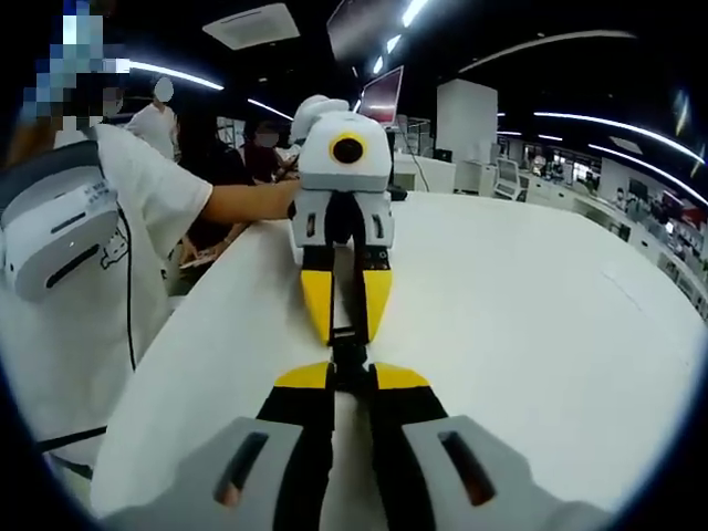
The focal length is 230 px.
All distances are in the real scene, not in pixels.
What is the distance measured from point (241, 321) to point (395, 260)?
178mm

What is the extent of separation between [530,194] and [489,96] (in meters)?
2.920

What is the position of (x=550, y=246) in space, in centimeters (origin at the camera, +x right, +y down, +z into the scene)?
(36.4, -3.4, 31.5)

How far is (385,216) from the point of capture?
193 mm

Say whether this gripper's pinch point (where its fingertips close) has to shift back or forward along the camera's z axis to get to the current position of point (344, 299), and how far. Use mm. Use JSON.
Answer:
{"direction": "forward", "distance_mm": 71}

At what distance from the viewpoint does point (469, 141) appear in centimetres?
381.1

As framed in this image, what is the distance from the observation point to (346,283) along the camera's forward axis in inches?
8.63

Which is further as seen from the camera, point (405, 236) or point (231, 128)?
point (231, 128)

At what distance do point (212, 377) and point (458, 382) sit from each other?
0.522ft

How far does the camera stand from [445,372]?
0.441ft

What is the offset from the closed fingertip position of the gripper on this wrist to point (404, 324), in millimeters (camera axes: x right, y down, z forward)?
(29, -8, 48)

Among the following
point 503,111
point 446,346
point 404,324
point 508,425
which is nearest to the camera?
point 508,425

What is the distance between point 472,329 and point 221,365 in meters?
0.193

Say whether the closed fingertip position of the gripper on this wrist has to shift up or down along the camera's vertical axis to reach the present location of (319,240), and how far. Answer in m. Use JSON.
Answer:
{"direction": "up", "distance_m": 0.074}

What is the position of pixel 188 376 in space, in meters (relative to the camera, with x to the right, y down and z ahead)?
(-0.109, 0.075, 0.112)

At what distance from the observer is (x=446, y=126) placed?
13.162ft

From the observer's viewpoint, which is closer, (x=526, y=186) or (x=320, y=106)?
(x=320, y=106)

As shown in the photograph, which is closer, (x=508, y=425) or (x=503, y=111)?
(x=508, y=425)

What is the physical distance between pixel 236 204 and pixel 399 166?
5.793 ft

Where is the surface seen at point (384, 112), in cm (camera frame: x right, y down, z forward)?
(11.0, -54.2, 69.7)

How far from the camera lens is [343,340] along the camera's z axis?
0.152 metres

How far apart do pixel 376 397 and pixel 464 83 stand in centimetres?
538.7

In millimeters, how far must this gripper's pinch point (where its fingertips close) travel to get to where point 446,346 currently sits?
64

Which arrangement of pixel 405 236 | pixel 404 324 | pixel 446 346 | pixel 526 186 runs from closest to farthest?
1. pixel 446 346
2. pixel 404 324
3. pixel 405 236
4. pixel 526 186

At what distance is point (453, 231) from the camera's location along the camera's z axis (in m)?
0.351

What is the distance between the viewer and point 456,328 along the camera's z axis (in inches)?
6.80

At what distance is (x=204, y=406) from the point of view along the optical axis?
0.097 metres
